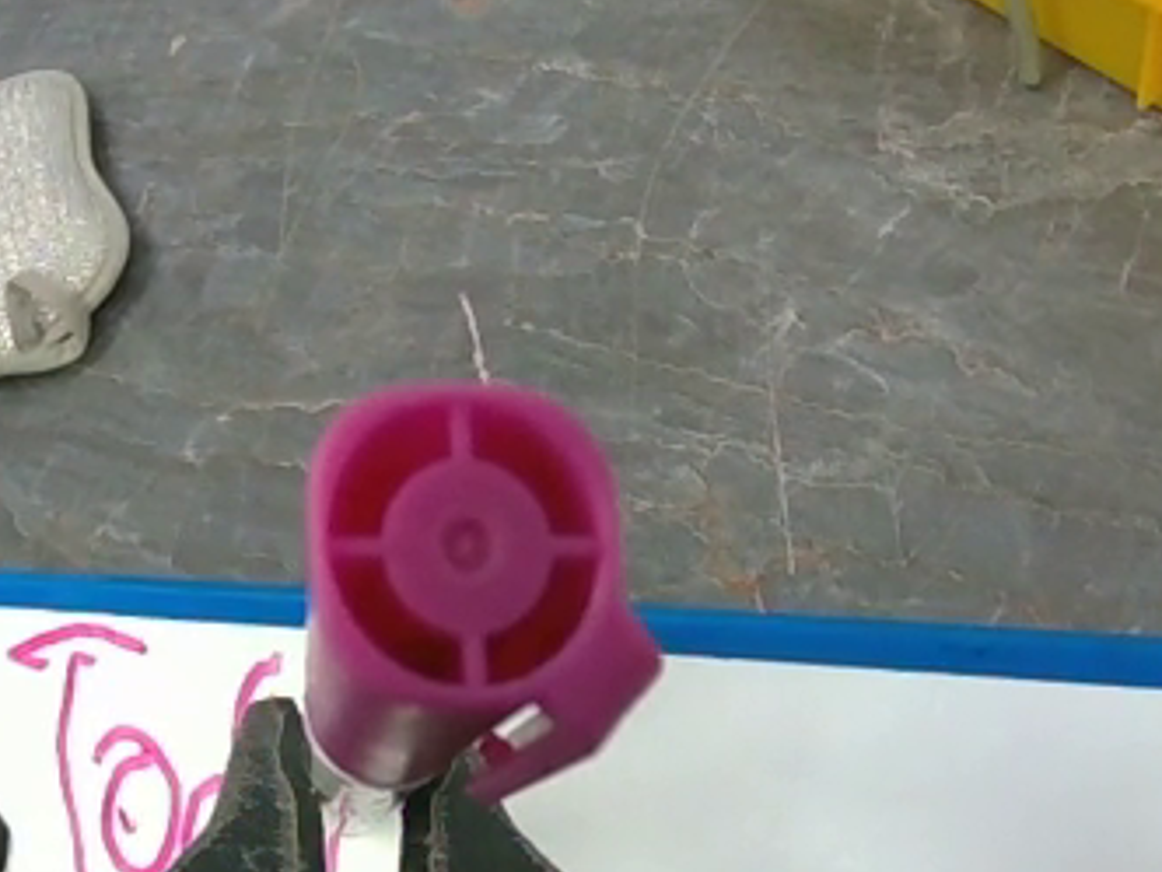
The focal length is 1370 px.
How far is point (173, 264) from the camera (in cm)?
48.8
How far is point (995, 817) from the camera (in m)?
0.172
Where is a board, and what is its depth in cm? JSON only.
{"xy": [834, 803], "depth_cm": 18.0}
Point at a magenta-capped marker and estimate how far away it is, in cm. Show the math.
Position in the image: (470, 593)
Edges: (309, 593), (624, 593)
Apparent span = 624 - 309 = 315 px
Real span ≈ 1.4 cm
Distance from the camera = focal length · real span / apparent span = 1370 · 1.4 / 315 = 6.1 cm
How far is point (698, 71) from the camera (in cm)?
43.7
